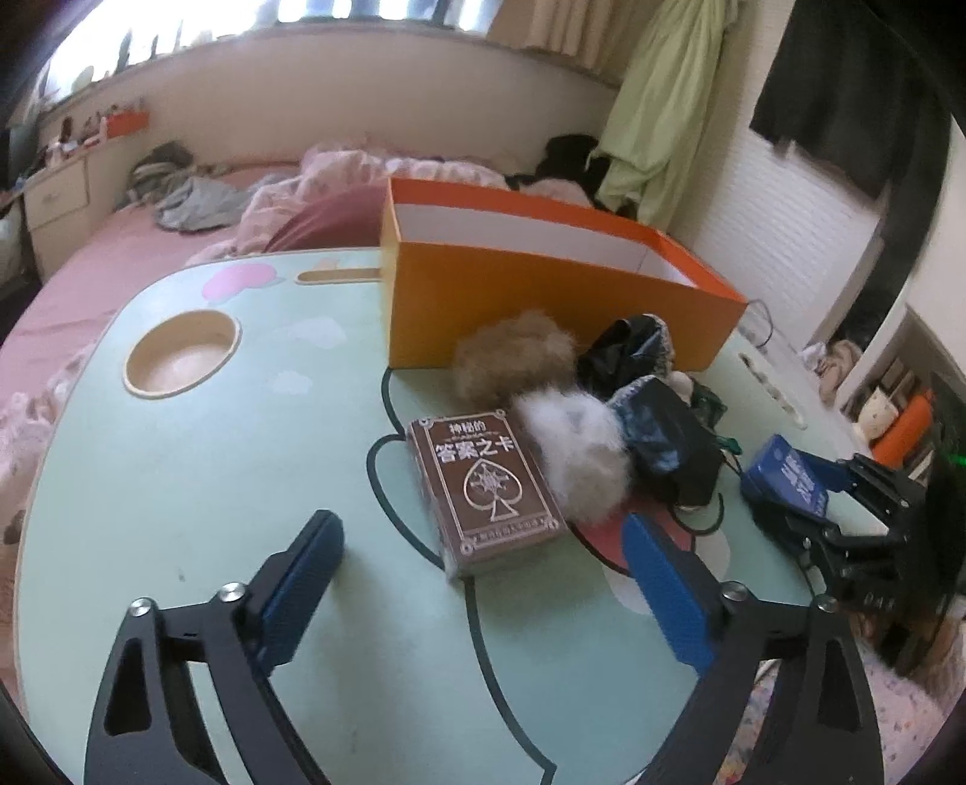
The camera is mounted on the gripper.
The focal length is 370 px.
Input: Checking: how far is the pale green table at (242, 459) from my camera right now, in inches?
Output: Approximately 4.8in.
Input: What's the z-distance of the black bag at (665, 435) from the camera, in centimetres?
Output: Approximately 12.4cm.
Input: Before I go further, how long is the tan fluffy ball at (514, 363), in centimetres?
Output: Approximately 5.3cm.
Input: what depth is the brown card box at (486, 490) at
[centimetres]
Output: Approximately 11.6cm.
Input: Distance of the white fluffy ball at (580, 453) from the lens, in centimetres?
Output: Approximately 11.6cm.
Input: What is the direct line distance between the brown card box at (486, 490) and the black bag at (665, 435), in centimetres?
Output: Approximately 6.7cm.
